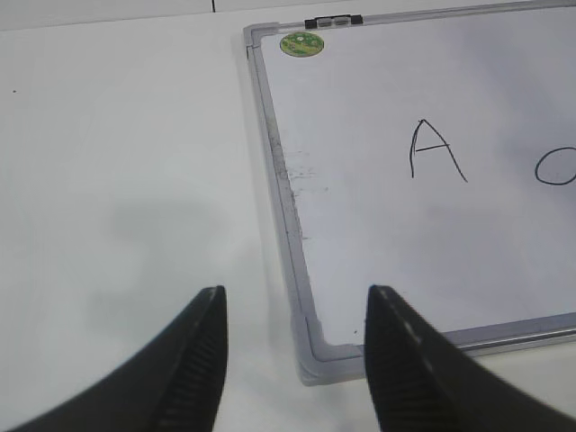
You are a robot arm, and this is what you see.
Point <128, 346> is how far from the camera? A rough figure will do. 32 cm.
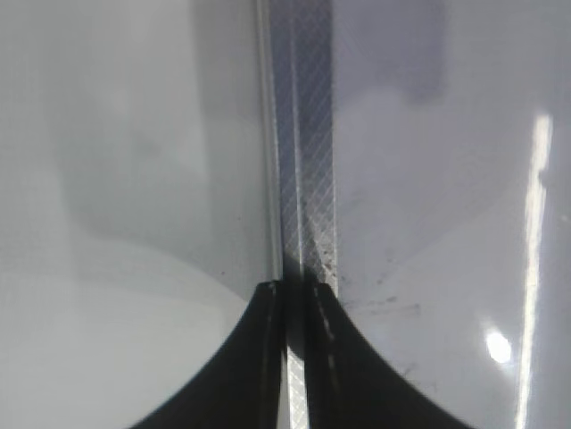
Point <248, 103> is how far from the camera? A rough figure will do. 12 cm.
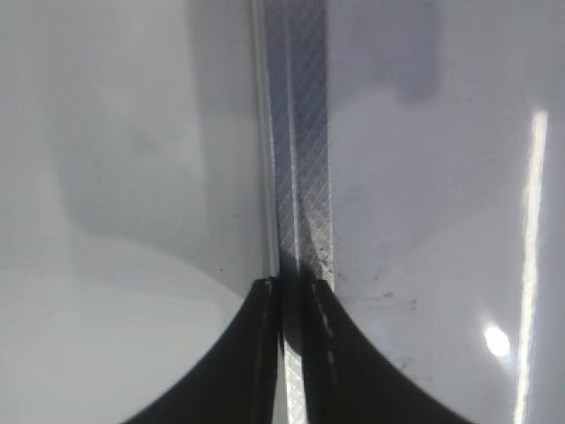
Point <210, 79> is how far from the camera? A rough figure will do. 12 cm.
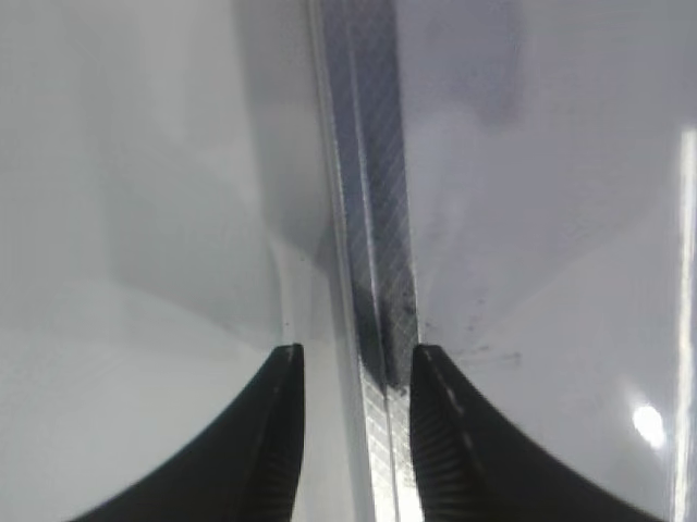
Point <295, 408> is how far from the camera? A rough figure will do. 10 cm.
